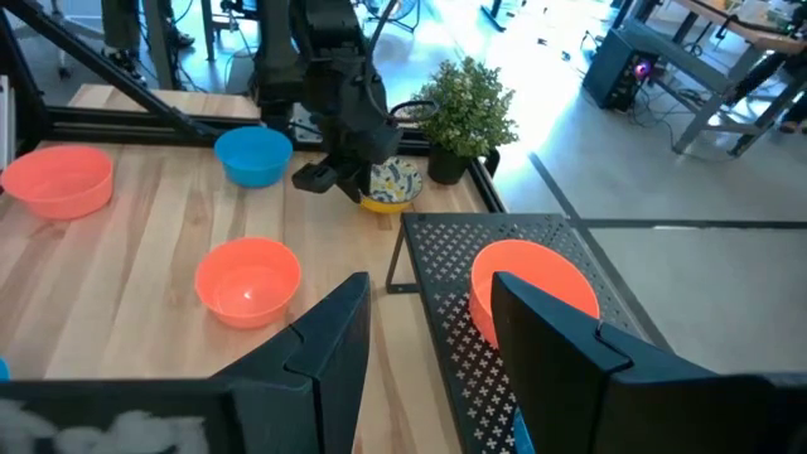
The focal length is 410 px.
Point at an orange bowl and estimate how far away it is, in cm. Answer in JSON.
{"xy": [247, 271], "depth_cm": 52.6}
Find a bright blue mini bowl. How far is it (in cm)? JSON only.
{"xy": [254, 149], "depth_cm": 69.5}
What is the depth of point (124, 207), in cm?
58.0
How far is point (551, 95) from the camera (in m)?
3.514
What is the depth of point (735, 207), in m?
2.720
